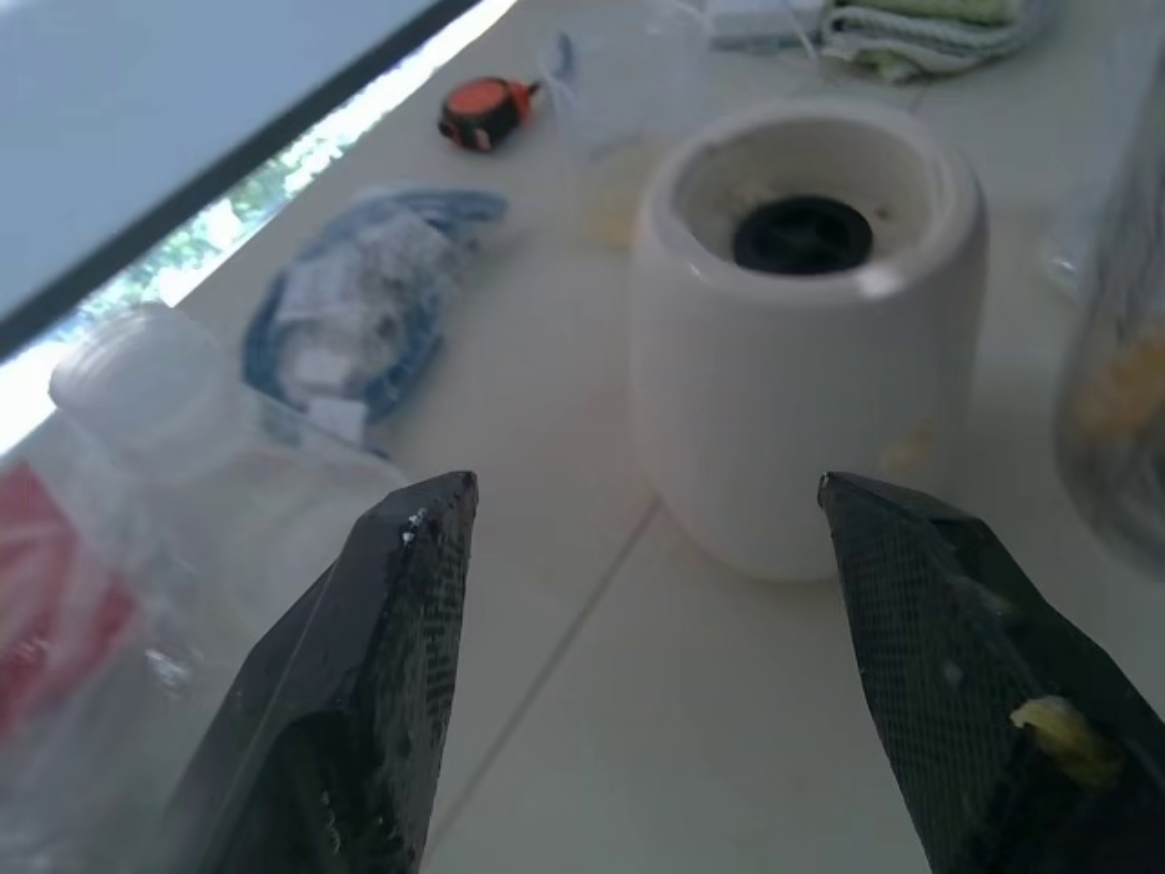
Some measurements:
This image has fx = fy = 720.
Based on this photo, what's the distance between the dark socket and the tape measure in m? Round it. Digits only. 0.35
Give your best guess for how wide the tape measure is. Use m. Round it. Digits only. 0.06
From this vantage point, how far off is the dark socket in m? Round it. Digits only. 0.24
